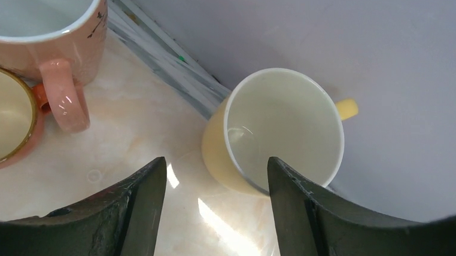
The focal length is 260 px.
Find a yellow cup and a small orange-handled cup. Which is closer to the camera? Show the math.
Yellow cup: at (277, 119), depth ≈ 20.9 cm
Small orange-handled cup: at (9, 105), depth ≈ 18.5 cm
Compare the depths: 18.5 < 20.9
Answer: small orange-handled cup
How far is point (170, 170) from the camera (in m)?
0.230
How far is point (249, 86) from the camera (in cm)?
16.5
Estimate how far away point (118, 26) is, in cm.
24.7
